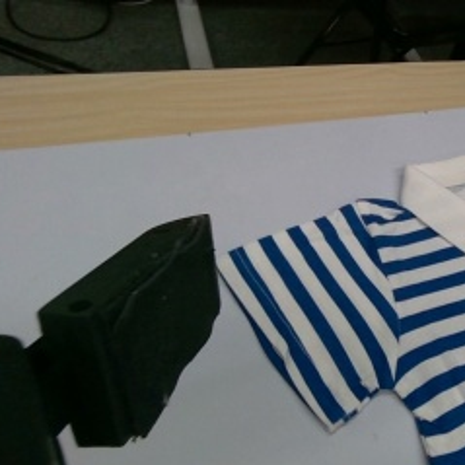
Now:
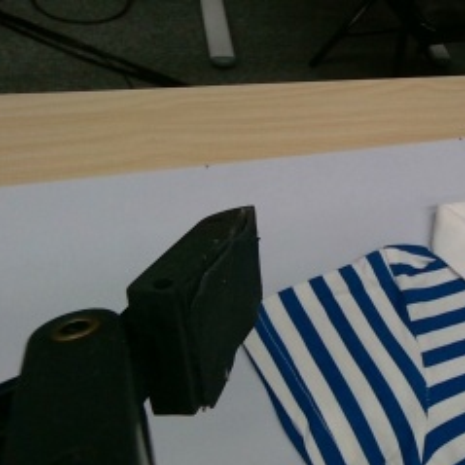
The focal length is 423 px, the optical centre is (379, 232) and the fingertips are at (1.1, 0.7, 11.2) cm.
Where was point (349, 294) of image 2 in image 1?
[324, 241]
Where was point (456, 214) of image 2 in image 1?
[423, 174]
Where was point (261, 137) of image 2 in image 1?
[240, 113]
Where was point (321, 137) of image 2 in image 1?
[297, 112]
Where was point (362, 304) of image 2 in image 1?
[337, 249]
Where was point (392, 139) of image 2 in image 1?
[362, 114]
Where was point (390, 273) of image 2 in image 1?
[362, 223]
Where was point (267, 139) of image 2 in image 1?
[245, 114]
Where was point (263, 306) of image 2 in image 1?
[243, 251]
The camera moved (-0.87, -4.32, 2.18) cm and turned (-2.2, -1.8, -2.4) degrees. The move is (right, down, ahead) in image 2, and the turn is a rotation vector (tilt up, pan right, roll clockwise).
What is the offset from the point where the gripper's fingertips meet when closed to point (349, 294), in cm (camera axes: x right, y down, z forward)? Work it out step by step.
Match in image 1: (324, 241)
Lens distortion: small
Corrected for the turn = (324, 241) rotated by (2.2, 1.8, 2.4) degrees = (337, 223)
Disparity in y = 223 - 294 = -71 px
Pixels from centre = 223 - 232 = -9 px
Depth = (focal length × move down - pixels from centre × move ahead) / disparity = (423 × (-4.32) - (-9) × 2.18) / (-71) = (-1827.36 - (-19.62)) / (-71) = -1807.74 / (-71) = 25.5 cm
Right of the camera = (x - centre x) × depth / focal length = (349 - 379) × 25.5 / 423 = -1.8 cm
Down from the camera = (y - centre y) × depth / focal length = (294 - 232) × 25.5 / 423 = 3.7 cm
From the fingertips = (right, down, depth) - fingertips = (-1.8, 3.7, 25.5) - (1.1, 0.7, 11.2) = (-2.9, 3.0, 14.3) cm
Between the fingers? no
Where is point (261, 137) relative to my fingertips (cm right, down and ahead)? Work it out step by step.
Match in image 1: (240, 113)
Lens distortion: small
Corrected for the turn = (240, 113) rotated by (2.2, 1.8, 2.4) degrees = (258, 91)
Disparity in y = 91 - 137 = -46 px
Pixels from centre = 91 - 232 = -141 px
Depth = (focal length × move down - pixels from centre × move ahead) / disparity = (423 × (-4.32) - (-141) × 2.18) / (-46) = (-1827.36 - (-307.38)) / (-46) = -1519.98 / (-46) = 33.0 cm
Right of the camera = (x - centre x) × depth / focal length = (261 - 379) × 33.0 / 423 = -9.2 cm
Down from the camera = (y - centre y) × depth / focal length = (137 - 232) × 33.0 / 423 = -7.4 cm
From the fingertips = (right, down, depth) - fingertips = (-9.2, -7.4, 33.0) - (1.1, 0.7, 11.2) = (-10.3, -8.1, 21.8) cm
Between the fingers? no
